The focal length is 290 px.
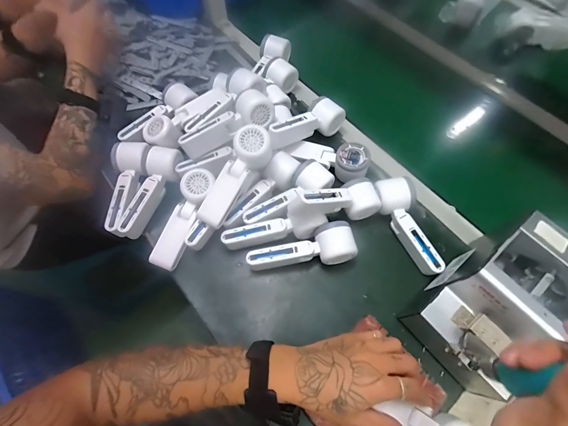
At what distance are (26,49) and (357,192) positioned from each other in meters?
0.639

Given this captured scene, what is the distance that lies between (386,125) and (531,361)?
1184 mm

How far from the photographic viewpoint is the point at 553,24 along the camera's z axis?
64.4 cm

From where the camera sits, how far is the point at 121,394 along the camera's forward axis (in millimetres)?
300

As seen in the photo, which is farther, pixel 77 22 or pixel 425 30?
pixel 425 30

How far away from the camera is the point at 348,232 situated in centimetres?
43.9

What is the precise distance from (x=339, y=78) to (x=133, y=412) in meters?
1.133

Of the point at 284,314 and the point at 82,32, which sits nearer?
the point at 284,314

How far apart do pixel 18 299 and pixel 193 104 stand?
71.6 centimetres

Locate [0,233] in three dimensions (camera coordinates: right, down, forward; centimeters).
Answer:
(-52.9, 3.8, 53.8)

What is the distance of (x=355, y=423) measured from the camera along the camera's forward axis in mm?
301

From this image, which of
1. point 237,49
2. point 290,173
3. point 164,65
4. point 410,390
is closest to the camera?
point 410,390

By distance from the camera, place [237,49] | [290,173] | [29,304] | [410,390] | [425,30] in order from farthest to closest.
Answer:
[425,30], [29,304], [237,49], [290,173], [410,390]

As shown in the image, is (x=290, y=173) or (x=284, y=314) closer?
(x=284, y=314)

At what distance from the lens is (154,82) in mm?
582

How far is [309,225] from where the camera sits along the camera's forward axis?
1.441 feet

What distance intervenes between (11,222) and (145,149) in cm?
29.7

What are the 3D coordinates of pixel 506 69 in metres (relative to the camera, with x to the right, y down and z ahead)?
(0.567, -0.364, 0.733)

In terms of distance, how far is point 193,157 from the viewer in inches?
19.17

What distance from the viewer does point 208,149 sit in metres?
0.489

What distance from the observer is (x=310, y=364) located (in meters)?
0.312

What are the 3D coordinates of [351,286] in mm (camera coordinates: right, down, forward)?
(104, 114, 447)

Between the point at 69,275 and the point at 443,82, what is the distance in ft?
4.566
